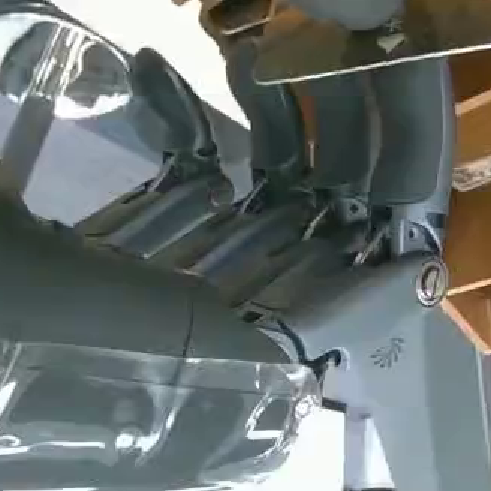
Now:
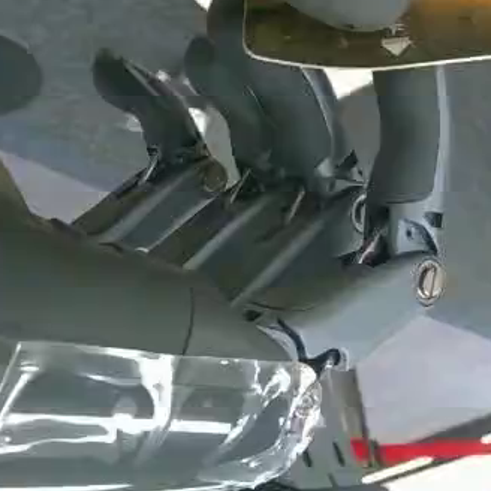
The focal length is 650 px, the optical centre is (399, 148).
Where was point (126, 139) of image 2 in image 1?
hidden
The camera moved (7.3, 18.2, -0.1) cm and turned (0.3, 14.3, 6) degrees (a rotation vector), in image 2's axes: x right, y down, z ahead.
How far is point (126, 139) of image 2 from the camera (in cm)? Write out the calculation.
In image 1: hidden, so can't triangulate
Depth ≈ 154.1 cm
